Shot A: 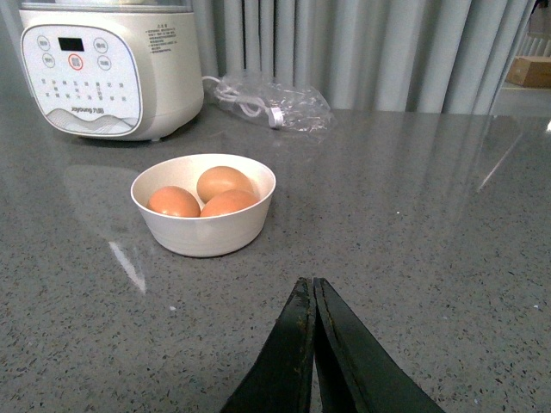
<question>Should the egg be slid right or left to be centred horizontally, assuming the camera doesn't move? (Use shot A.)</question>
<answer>right</answer>
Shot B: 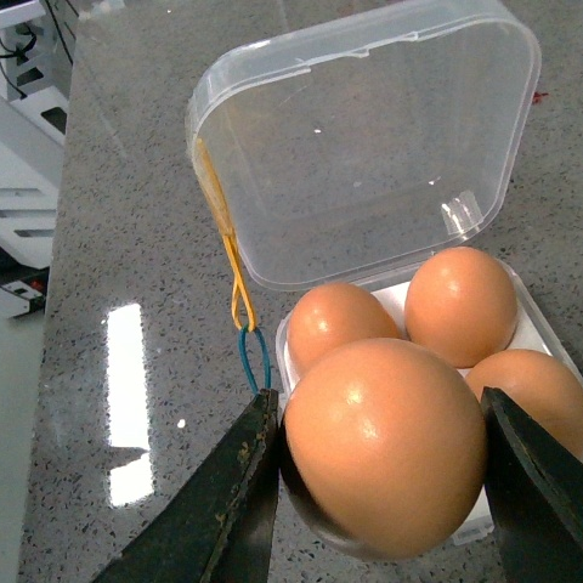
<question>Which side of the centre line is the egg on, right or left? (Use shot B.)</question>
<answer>right</answer>
